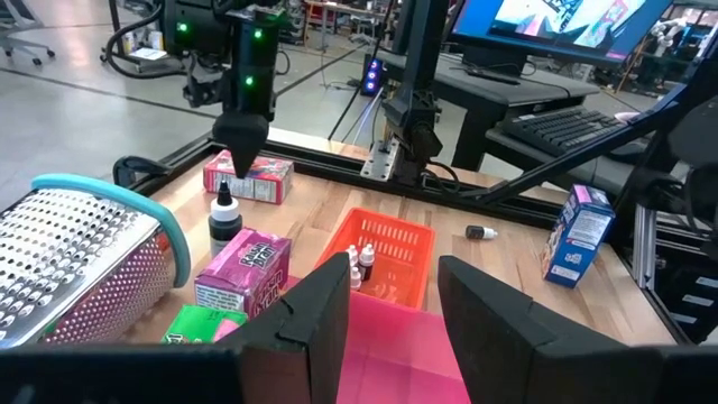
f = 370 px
Looking at this image, is the label too wide for a gripper whose fingers open to 16 millimeters?
A: No
B: Yes
B

Imagine someone sliding the label over to the orange basket at 399,239. Right or left, in the image?
A: left
B: right
A

